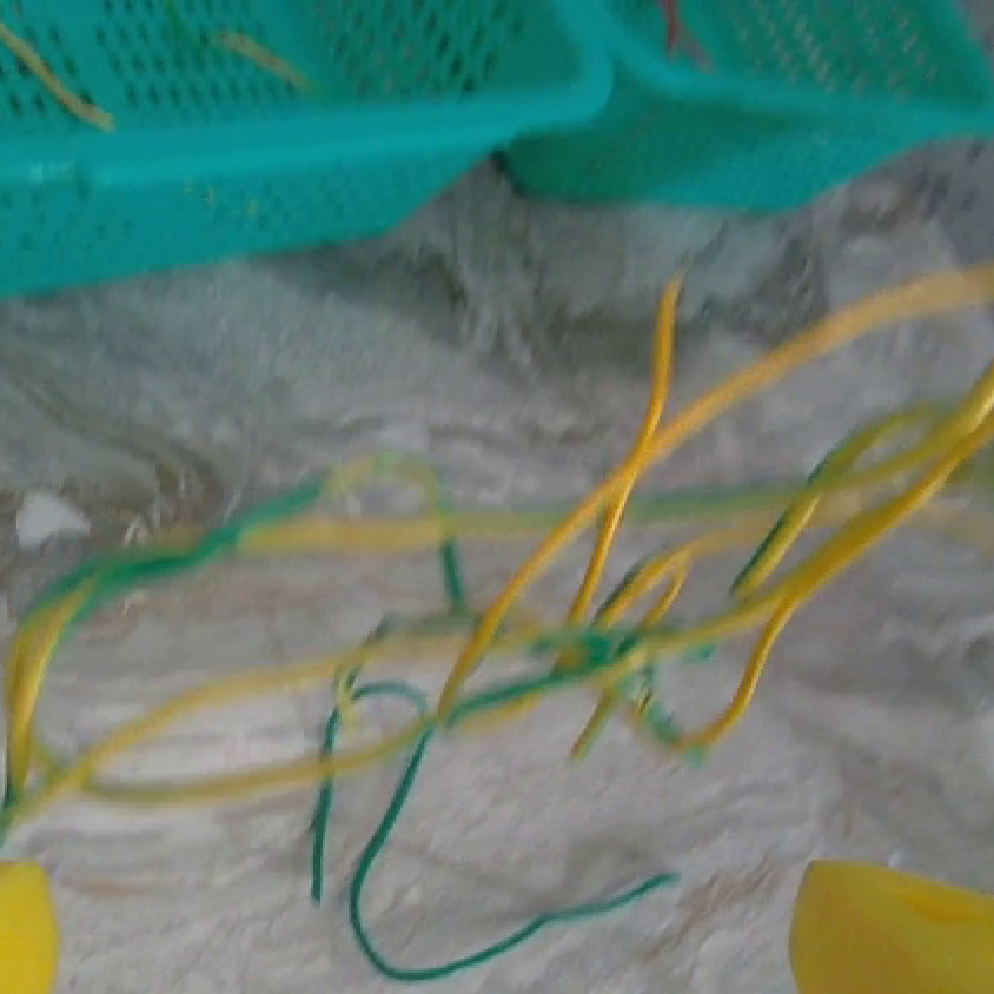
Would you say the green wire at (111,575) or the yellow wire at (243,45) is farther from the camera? yellow wire
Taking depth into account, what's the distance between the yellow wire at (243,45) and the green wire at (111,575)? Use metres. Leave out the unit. 0.247
